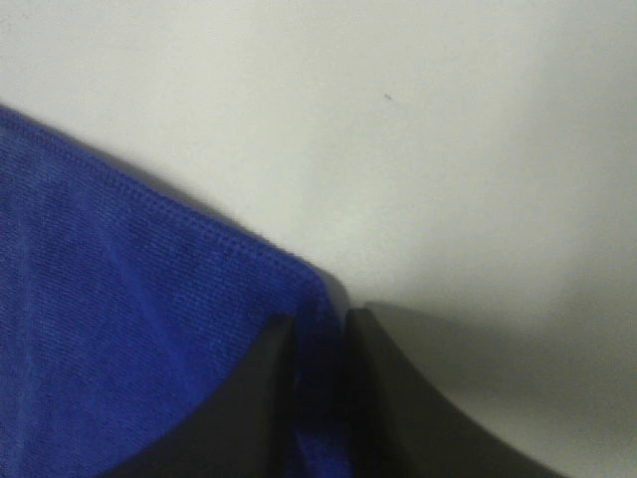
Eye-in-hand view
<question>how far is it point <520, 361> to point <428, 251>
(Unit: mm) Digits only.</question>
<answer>29</answer>
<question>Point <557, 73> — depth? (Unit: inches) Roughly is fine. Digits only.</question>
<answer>4</answer>
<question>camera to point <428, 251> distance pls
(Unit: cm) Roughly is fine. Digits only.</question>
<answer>11</answer>
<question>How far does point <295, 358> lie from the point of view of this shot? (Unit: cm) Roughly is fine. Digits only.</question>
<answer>11</answer>
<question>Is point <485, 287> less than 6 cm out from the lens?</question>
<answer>No.</answer>
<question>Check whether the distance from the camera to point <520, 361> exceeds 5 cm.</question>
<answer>Yes.</answer>
